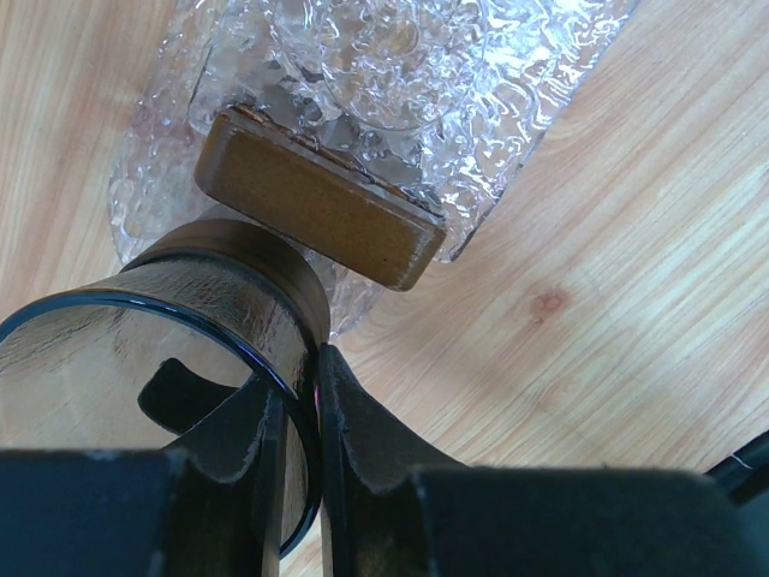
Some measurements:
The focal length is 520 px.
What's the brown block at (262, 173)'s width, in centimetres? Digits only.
2.0
